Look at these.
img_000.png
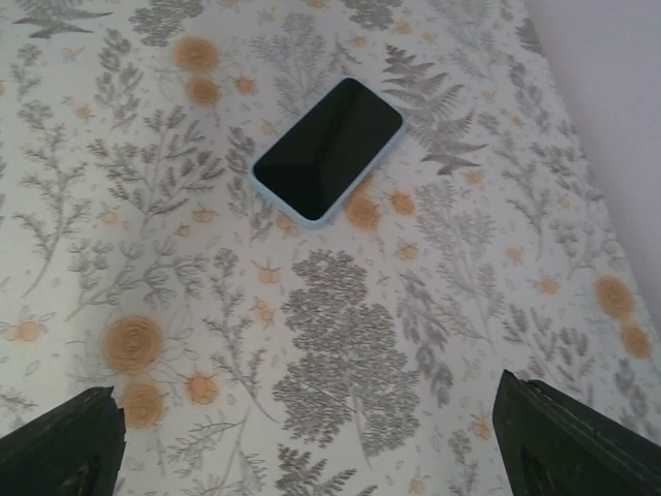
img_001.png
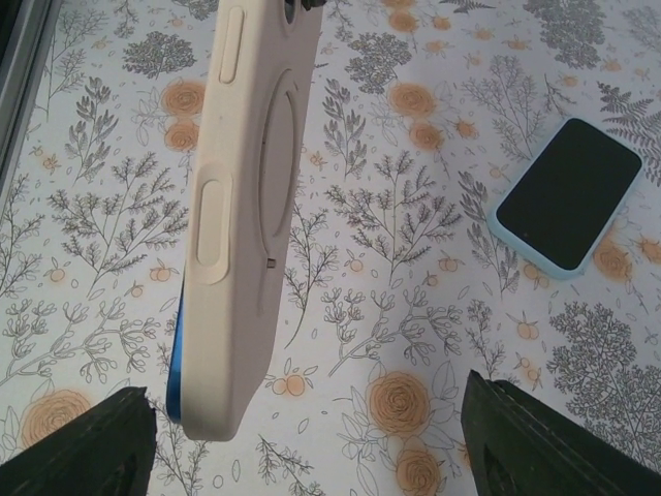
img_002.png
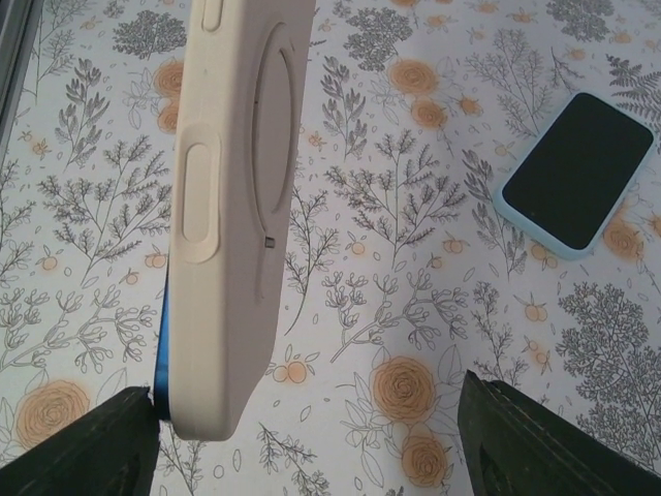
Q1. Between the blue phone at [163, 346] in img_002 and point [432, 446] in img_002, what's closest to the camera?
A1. The blue phone at [163, 346] in img_002.

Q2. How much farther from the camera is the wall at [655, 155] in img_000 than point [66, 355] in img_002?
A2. 6.2 inches.

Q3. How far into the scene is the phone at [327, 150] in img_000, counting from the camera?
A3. ~14.8 inches.

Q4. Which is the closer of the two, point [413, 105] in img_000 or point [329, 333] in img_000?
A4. Point [329, 333] in img_000.

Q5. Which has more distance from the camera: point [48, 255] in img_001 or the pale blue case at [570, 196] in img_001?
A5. The pale blue case at [570, 196] in img_001.

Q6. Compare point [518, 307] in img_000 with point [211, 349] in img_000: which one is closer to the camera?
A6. Point [211, 349] in img_000.

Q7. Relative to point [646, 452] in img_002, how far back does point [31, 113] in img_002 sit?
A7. ~2.2 inches.

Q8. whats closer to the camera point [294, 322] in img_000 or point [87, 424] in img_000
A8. Point [87, 424] in img_000.

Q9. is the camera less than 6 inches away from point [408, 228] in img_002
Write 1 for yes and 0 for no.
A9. 0

